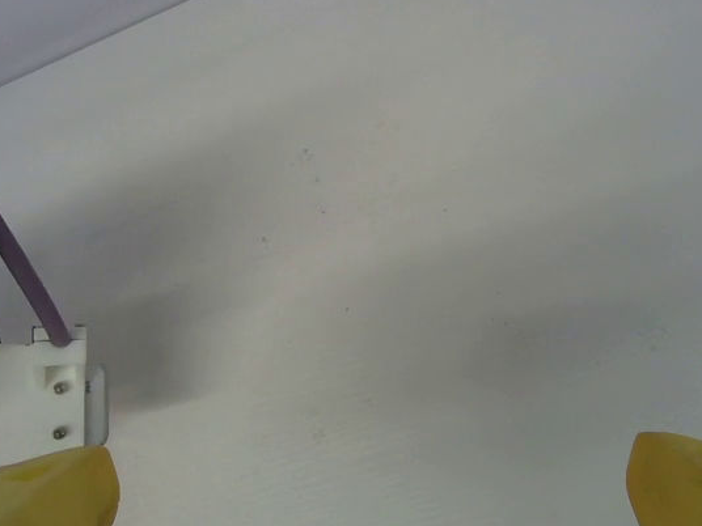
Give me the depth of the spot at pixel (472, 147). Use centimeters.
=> ~31.6 centimeters
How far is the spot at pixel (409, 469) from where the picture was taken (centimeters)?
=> ~24.1 centimeters
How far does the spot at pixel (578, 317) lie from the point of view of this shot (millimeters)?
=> ~247 millimeters
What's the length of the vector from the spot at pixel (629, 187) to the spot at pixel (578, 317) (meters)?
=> ~0.080 meters
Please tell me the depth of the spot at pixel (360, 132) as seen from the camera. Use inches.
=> ~13.9 inches
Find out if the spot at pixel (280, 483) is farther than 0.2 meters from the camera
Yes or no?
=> yes
